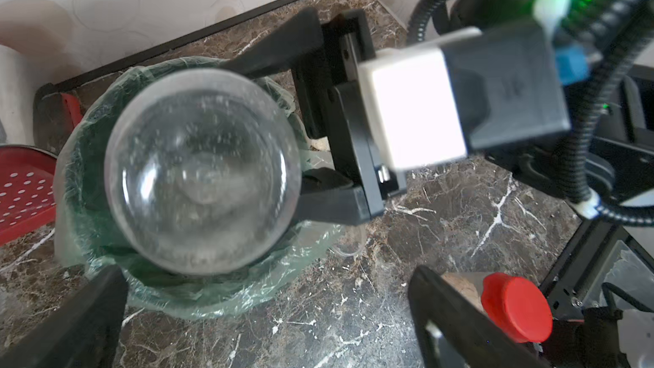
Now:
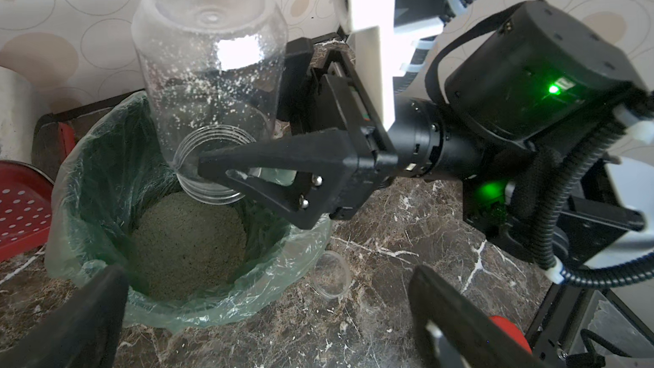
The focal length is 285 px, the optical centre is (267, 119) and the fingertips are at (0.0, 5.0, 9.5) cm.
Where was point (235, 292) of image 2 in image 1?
[250, 283]
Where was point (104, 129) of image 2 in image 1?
[99, 113]
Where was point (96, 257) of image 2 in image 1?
[105, 250]
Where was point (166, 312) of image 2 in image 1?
[180, 307]
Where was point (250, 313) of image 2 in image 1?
[266, 301]
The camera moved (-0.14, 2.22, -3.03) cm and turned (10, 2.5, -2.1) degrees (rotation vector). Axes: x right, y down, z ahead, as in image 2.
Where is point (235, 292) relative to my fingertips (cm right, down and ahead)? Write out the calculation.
Match in image 1: (250, 283)
Lens distortion: small
Without the rotation = (250, 283) rotated by (-10, -2.5, 2.1) degrees = (227, 357)
Parallax in y = 357 - 292 = 65 px
Pixels from centre = 357 - 119 = 238 px
Depth = (focal length * move down - pixels from centre * move ahead) / parallax = (285 * 2.22 - 238 * (-3.03)) / 65 = (632.7 - (-721.14)) / 65 = 1353.84 / 65 = 20.8 cm
Right of the camera ~ -2.3 cm
Down from the camera ~ 11.8 cm
From the fingertips = (right, down, depth) - fingertips = (-2.3, 11.8, 20.8) - (0.0, 5.0, 9.5) = (-2.3, 6.8, 11.3) cm
Between the fingers? no
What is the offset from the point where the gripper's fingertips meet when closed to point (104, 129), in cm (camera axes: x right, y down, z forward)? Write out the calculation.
Match in image 1: (99, 113)
Lens distortion: small
Without the rotation = (99, 113) rotated by (-10, -2.5, 2.1) degrees = (79, 157)
Parallax in y = 157 - 129 = 28 px
Pixels from centre = 157 - 119 = 38 px
Depth = (focal length * move down - pixels from centre * move ahead) / parallax = (285 * 2.22 - 38 * (-3.03)) / 28 = (632.7 - (-115.14)) / 28 = 747.84 / 28 = 26.7 cm
Right of the camera = (x - centre x) * depth / focal length = (104 - 267) * 26.7 / 285 = -15.3 cm
Down from the camera = (y - centre y) * depth / focal length = (129 - 119) * 26.7 / 285 = 0.9 cm
From the fingertips = (right, down, depth) - fingertips = (-15.3, 0.9, 26.7) - (0.0, 5.0, 9.5) = (-15.3, -4.1, 17.2) cm
Between the fingers? no
